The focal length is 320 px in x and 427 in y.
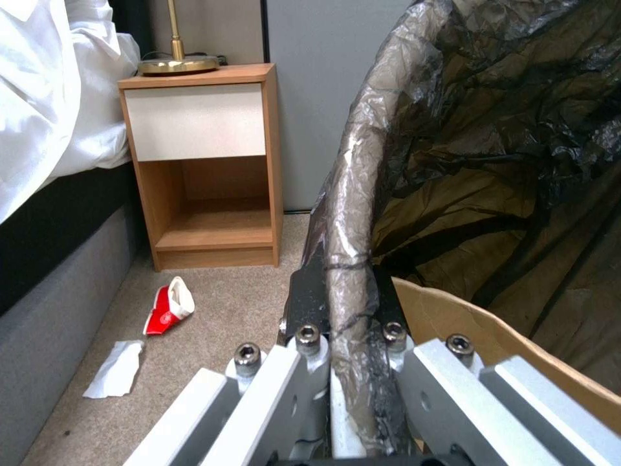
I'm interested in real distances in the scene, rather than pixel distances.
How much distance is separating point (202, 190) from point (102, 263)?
52.5 centimetres

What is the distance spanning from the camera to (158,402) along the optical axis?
0.608m

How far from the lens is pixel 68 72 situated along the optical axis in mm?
473

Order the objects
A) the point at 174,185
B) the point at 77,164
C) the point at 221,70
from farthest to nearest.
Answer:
the point at 174,185, the point at 221,70, the point at 77,164

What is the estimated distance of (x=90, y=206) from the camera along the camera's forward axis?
68.1cm

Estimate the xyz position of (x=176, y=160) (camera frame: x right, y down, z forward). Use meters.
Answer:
(-0.456, -0.195, 1.099)

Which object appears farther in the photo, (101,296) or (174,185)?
(174,185)

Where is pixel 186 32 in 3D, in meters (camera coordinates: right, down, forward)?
(-0.402, -0.501, 1.040)

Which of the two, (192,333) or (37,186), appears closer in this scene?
(37,186)

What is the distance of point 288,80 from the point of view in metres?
1.048

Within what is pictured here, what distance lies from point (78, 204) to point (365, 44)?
833 millimetres

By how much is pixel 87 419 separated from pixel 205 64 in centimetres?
66.4

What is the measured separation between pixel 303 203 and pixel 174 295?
0.577m

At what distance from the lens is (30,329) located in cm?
50.5

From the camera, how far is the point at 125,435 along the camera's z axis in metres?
0.558

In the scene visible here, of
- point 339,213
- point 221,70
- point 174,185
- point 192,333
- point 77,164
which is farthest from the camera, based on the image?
point 174,185

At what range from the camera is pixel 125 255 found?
0.816 metres

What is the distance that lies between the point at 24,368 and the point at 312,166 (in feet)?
2.913

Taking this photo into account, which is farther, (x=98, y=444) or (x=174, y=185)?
(x=174, y=185)

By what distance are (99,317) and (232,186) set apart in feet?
1.969

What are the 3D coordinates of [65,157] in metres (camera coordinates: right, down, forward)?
(-0.444, -0.108, 0.577)

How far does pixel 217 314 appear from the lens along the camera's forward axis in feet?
2.596

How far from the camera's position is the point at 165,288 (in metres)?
0.845
